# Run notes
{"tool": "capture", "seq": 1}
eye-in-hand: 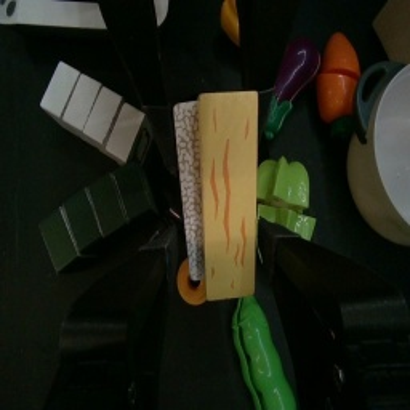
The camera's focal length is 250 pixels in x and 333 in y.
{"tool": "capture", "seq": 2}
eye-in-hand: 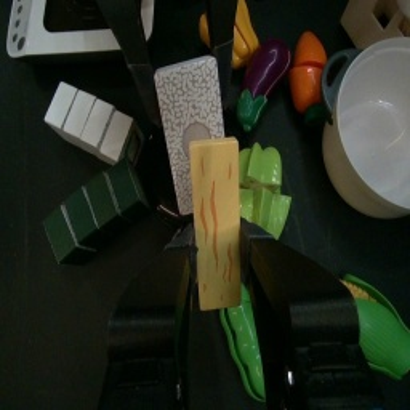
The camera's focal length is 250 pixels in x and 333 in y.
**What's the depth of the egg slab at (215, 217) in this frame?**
It's about 12.7 centimetres away.

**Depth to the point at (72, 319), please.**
25.6 centimetres.

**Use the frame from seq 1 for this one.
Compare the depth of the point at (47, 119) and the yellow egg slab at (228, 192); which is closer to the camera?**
That would be the yellow egg slab at (228, 192).

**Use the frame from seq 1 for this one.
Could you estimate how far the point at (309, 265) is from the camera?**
It's about 9.1 centimetres away.

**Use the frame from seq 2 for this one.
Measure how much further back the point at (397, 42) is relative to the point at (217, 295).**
Looks like 8.9 centimetres.

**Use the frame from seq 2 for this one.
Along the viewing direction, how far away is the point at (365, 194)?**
I'd estimate 21.4 centimetres.

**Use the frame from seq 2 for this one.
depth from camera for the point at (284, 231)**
Approximately 25.5 centimetres.

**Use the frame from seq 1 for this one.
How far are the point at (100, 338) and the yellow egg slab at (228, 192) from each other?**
The distance is about 6.9 centimetres.

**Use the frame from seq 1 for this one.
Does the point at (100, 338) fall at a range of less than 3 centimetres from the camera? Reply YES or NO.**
NO

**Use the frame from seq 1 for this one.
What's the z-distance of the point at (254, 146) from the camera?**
I'd say 11.2 centimetres.

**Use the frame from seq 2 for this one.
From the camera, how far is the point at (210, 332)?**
It's 24.3 centimetres away.

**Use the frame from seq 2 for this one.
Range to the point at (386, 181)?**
That's 25.4 centimetres.

